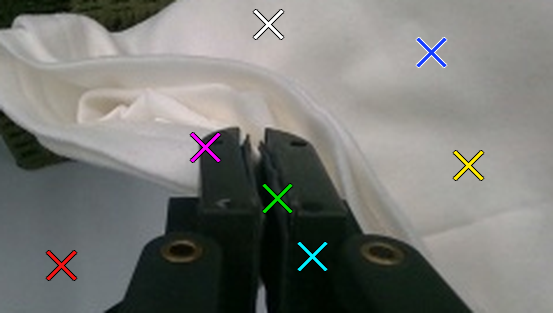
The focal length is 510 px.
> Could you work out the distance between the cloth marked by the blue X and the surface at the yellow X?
Estimated: 0.034 m.
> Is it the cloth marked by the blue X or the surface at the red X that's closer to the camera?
The cloth marked by the blue X.
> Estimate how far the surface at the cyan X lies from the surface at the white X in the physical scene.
That's roughly 0.099 m.
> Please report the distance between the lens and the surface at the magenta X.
I'd say 0.097 m.
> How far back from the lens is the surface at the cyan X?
The surface at the cyan X sits about 0.077 m away.
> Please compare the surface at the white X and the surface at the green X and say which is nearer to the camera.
The surface at the green X.
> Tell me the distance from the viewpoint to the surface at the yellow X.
Its depth is about 0.154 m.
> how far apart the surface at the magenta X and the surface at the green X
Looks like 0.020 m.
